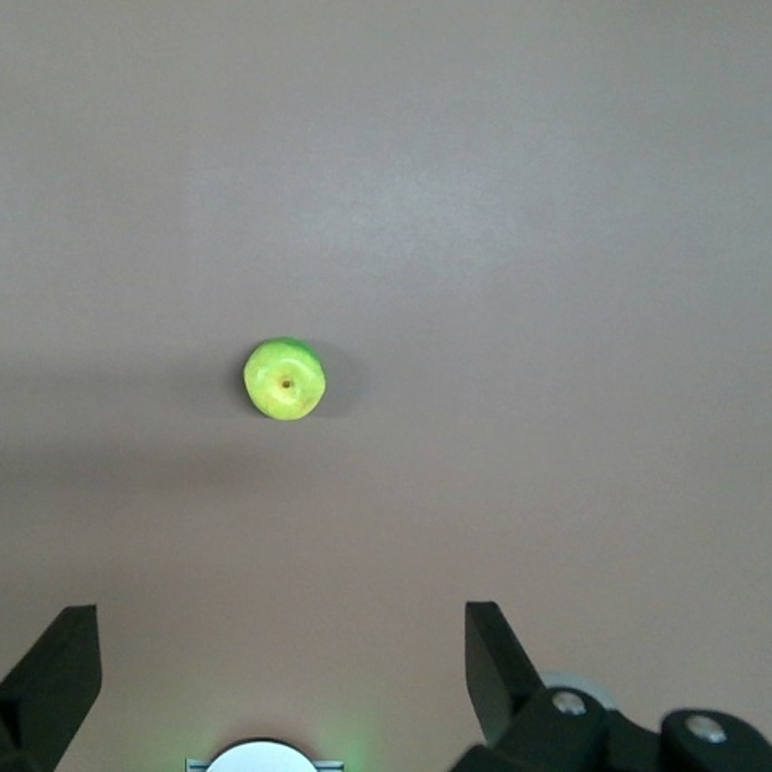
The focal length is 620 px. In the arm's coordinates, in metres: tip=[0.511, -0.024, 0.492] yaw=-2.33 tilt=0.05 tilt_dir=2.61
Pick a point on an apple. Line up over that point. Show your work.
Apple: pixel (285, 381)
Going straight down, the gripper lands at: (302, 377)
Gap right in the picture ~ -0.016 m
Gap up in the picture ~ -0.005 m
Picture right, in the arm's axes = (cos(yaw), sin(yaw)) = (cos(-2.33), sin(-2.33)) = (-0.688, -0.725)
Picture up, in the arm's axes = (-sin(yaw), cos(yaw)) = (0.725, -0.688)
Move = gap right * picture right + gap up * picture up = -0.016 * (-0.688, -0.725) + (-0.005) * (0.725, -0.688) = (0.007, 0.015) m
Goal = tip + move = (0.511, -0.024) + (0.007, 0.015) = (0.518, -0.009) m
Distance to move = sqrt(0.007**2 + 0.015**2) = 0.017 m
Already lined up (within 0.02 m)? 0.017 < 0.02, so yes
